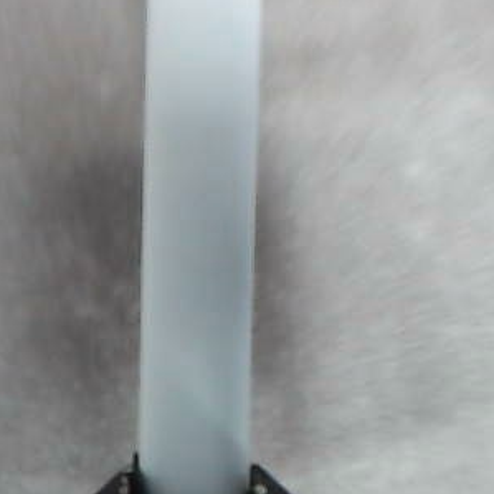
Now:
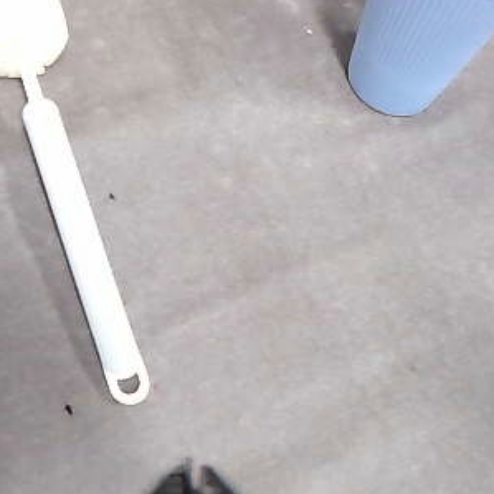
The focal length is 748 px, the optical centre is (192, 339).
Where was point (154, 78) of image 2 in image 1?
[331, 32]
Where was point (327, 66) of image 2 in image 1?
out of view
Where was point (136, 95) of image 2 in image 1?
[296, 57]
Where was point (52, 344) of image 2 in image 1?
[84, 472]
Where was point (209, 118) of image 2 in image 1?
[405, 114]
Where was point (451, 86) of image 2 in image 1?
out of view
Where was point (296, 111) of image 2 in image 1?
out of view
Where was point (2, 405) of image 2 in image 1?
out of view
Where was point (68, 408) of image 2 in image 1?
out of view
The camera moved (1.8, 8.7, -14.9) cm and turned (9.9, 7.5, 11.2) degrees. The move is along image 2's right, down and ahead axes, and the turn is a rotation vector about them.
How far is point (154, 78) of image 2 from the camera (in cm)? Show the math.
In image 1: (331, 32)
Lens distortion: small
Corrected for the turn = (331, 32) rotated by (-9.9, -7.5, -11.2) degrees = (181, 166)
Shift in y = 166 - 78 = 88 px
Pixels from centre = 166 - 339 = -173 px
Depth = (focal length * move down - pixels from centre * move ahead) / shift = (748 * 8.7 - (-173) * (-14.9)) / 88 = (6507.6 - 2577.7) / 88 = 3929.9 / 88 = 44.7 cm
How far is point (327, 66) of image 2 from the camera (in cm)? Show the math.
In image 1: out of view, so can't triangulate
Estimated depth: about 46.9 cm
